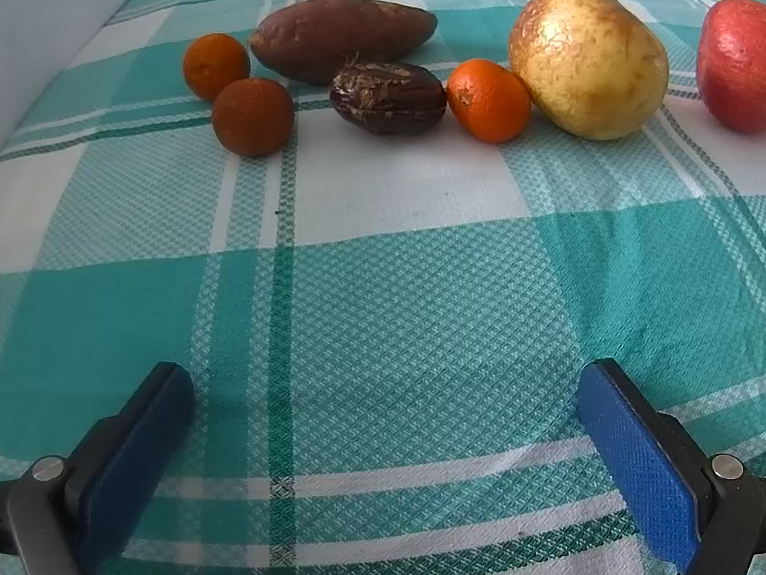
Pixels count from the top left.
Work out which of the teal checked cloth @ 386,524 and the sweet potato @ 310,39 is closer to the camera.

the teal checked cloth

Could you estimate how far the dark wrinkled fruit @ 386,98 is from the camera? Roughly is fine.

7 inches

